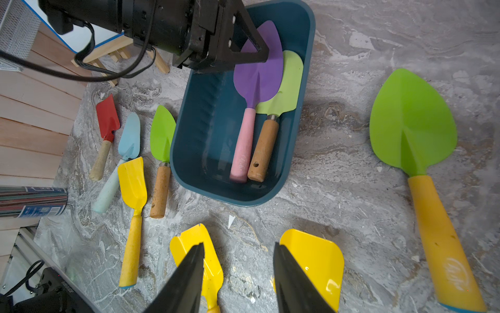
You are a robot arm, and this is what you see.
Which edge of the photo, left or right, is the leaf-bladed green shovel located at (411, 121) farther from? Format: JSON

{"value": "left"}

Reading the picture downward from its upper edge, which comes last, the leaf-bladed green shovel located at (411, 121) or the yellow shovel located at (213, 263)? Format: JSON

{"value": "the yellow shovel"}

